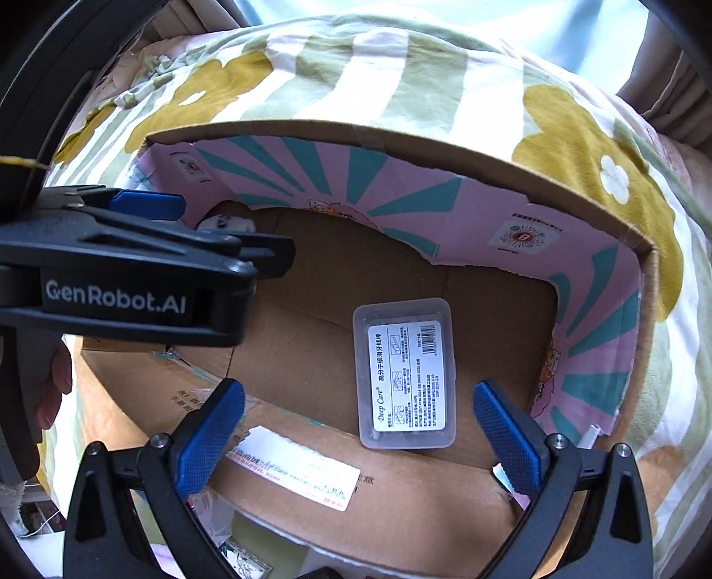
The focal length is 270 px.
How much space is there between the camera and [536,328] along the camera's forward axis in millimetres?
156

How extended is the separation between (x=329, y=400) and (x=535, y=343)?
14.5 centimetres

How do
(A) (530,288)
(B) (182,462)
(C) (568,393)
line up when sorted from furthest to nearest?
(A) (530,288) > (C) (568,393) > (B) (182,462)

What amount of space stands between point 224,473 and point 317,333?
10.9 cm

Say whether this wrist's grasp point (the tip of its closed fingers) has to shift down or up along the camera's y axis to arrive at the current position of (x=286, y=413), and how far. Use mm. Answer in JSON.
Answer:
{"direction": "down", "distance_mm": 39}

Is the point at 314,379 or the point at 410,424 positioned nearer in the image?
the point at 410,424

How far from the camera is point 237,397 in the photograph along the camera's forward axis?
0.101 m

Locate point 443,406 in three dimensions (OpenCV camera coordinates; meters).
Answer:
(0.048, 0.057, 0.137)

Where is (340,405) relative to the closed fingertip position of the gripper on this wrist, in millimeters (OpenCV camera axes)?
(-12, 30, 41)

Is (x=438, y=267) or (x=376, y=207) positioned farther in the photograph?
(x=438, y=267)

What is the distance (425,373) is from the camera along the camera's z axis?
0.143m

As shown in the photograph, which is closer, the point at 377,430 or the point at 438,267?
the point at 377,430

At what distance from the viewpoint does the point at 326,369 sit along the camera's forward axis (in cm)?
17.6

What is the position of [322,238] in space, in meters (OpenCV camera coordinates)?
(-0.025, -0.046, 0.191)

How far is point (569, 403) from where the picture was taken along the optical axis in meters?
0.115

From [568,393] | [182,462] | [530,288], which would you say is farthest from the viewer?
[530,288]

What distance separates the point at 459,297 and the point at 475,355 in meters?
0.039

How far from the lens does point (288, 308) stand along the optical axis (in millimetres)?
187

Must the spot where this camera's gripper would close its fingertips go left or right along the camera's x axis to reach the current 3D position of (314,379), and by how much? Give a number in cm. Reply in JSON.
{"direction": "left", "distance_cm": 2.9}

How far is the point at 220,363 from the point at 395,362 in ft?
0.441

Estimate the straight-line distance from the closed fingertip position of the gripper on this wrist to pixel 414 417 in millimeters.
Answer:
42

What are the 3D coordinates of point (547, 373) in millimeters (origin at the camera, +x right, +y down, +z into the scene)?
(131, 48, 150)

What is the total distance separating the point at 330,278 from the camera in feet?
0.608

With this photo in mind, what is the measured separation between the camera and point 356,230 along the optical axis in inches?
7.36

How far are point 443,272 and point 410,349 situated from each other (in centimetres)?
5.9

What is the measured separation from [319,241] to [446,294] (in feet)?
0.310

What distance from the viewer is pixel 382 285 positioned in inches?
7.04
